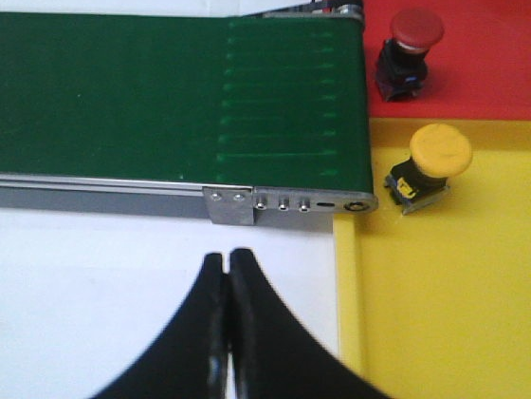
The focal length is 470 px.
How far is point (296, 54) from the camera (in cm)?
35.4
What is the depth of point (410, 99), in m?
0.404
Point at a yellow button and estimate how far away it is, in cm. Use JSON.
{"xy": [441, 151], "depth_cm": 29.8}
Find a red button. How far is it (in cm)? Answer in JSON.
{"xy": [418, 28], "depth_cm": 34.5}
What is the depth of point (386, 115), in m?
0.367
